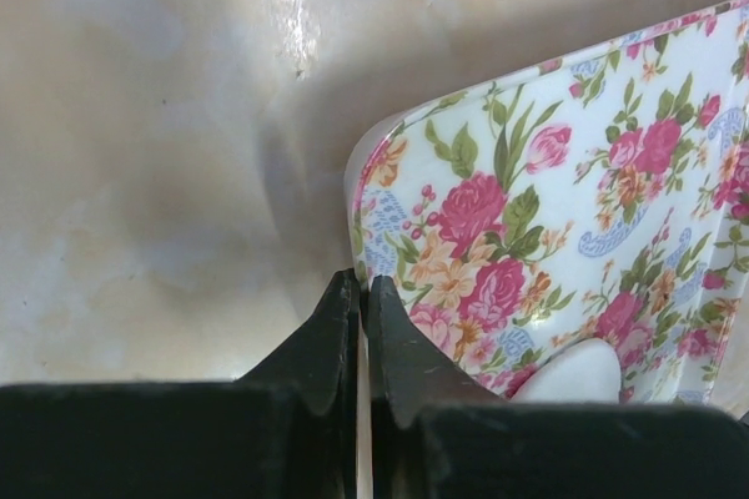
How much approach distance remains between the fingertips and the floral tray at (558, 195)? Something like 4.8 cm.
How far do I shift left or right to line up with the floral tray at (558, 195)? About 6.9 cm to the right.
